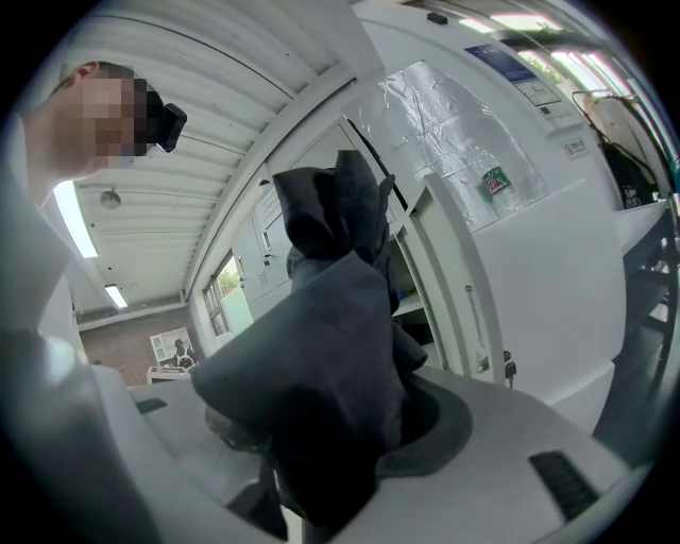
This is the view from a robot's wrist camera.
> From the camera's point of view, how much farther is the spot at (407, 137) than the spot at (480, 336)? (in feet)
roughly 0.7 feet
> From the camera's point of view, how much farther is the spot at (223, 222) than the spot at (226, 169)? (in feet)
roughly 1.5 feet
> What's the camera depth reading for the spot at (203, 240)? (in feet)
roughly 6.5 feet
